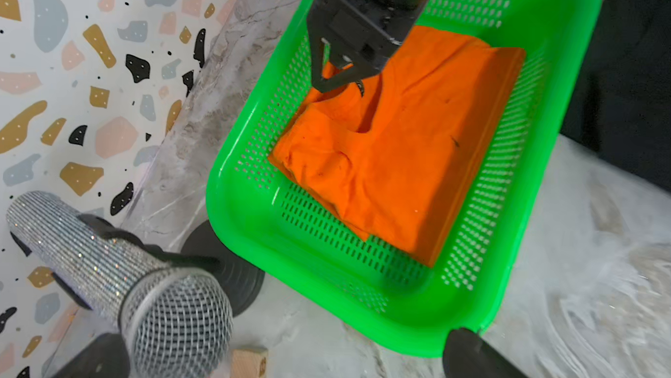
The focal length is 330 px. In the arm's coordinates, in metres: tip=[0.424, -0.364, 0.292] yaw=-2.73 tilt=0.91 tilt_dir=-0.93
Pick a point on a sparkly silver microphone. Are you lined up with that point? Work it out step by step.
Sparkly silver microphone: pixel (138, 287)
Where the gripper would land if lowered vertically: (354, 321)
Error right in the image ≈ -0.089 m
Error up in the image ≈ 0.018 m
Image right, in the arm's axes = (cos(yaw), sin(yaw)) = (cos(-2.73), sin(-2.73)) = (-0.916, -0.400)
Image up, in the arm's axes = (-sin(yaw), cos(yaw)) = (0.400, -0.916)
Move = error right × image right + error up × image up = -0.089 × (-0.916, -0.400) + 0.018 × (0.400, -0.916) = (0.089, 0.019) m
New position = tip + move = (0.424, -0.364) + (0.089, 0.019) = (0.513, -0.345) m
Distance to move = √(0.089² + 0.019²) = 0.091 m
Lined up (within 0.02 m)? 0.091 ≥ 0.02, so no
